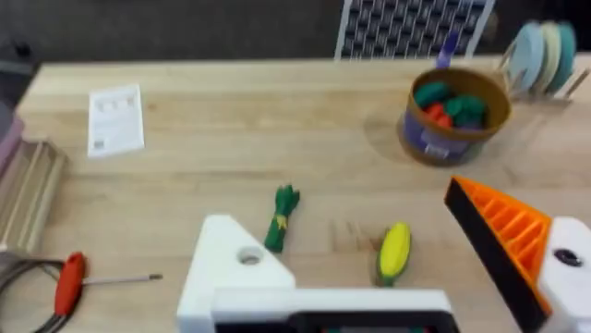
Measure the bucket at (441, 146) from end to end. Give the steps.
True size ≈ 15.6 cm
Edge pixels: (441, 164), (470, 70)
Size in pixels = √((470 − 441)² + (164 − 70)²) = 98 px
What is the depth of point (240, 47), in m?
2.277
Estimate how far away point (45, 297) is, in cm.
43.1
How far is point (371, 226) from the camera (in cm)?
48.4
